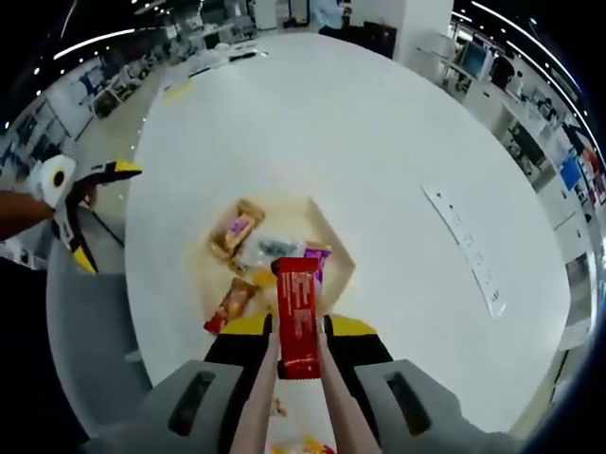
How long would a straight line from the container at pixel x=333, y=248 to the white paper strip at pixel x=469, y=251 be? 26cm
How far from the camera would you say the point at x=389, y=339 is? 22cm
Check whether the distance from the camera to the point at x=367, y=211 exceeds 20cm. yes
